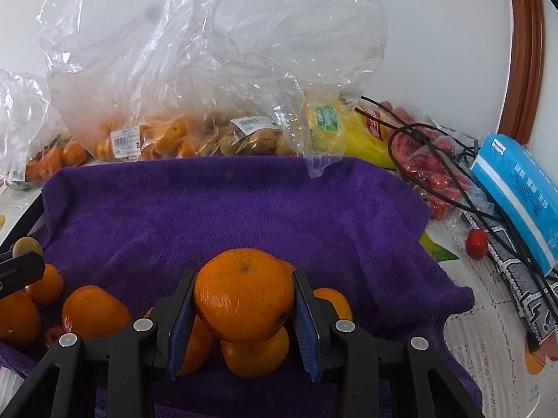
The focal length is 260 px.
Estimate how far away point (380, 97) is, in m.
0.331
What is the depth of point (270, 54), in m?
0.196
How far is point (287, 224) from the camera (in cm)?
20.4
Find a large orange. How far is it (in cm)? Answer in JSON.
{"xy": [242, 293], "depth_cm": 9.1}
